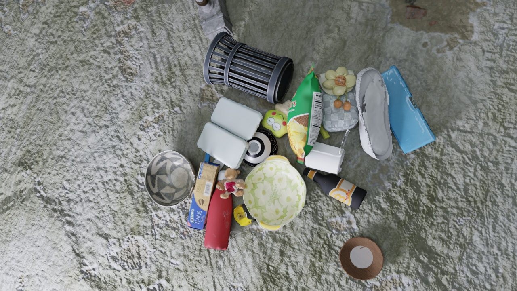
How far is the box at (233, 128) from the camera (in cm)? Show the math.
Opposite edges: (241, 104), (216, 159)
Real size across the view: about 18.6 cm
Size in pixels = sqrt((241 - 216)^2 + (159 - 104)^2) = 60 px
Focal length: about 370 px
Distance from the camera = focal length * real size / size in pixels = 370 * 18.6 / 60 = 114.7 cm
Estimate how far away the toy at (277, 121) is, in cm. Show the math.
Opposite edges: (278, 103), (278, 137)
Real size across the view: about 10.3 cm
Size in pixels = 137 - 103 = 34 px
Distance from the camera = focal length * real size / size in pixels = 370 * 10.3 / 34 = 112.1 cm
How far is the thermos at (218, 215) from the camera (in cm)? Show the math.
Opposite edges: (222, 190), (215, 249)
Real size across the view: about 18.1 cm
Size in pixels = sqrt((222 - 215)^2 + (249 - 190)^2) = 59 px
Distance from the camera = focal length * real size / size in pixels = 370 * 18.1 / 59 = 113.5 cm
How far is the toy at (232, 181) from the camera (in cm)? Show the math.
Opposite edges: (227, 168), (227, 198)
Real size across the view: about 8.9 cm
Size in pixels = 198 - 168 = 30 px
Distance from the camera = focal length * real size / size in pixels = 370 * 8.9 / 30 = 109.8 cm
